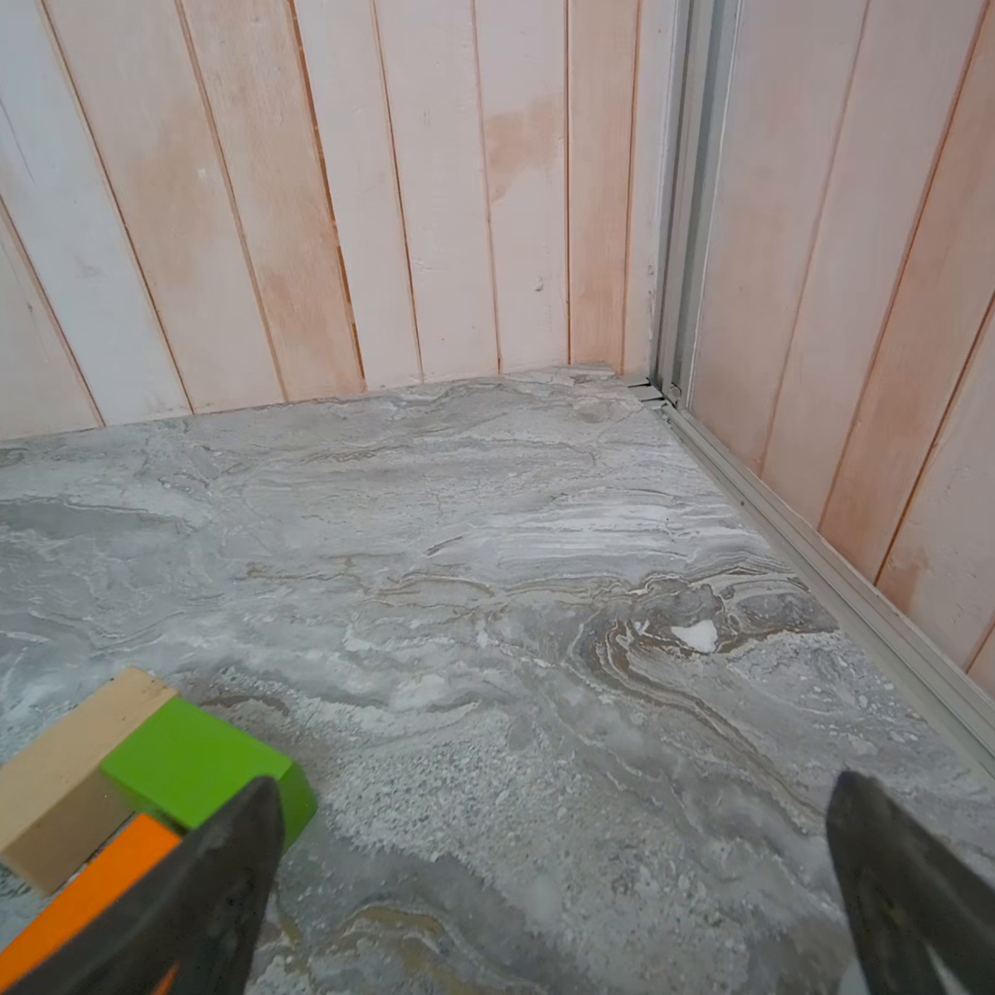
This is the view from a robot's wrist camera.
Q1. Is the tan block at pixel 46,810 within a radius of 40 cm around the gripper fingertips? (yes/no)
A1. Yes

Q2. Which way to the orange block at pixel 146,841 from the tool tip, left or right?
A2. Left

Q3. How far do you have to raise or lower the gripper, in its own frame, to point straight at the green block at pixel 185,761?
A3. 7.3 cm down

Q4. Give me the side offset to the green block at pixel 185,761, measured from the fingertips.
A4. 12.8 cm to the left

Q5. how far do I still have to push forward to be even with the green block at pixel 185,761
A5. 6.7 cm

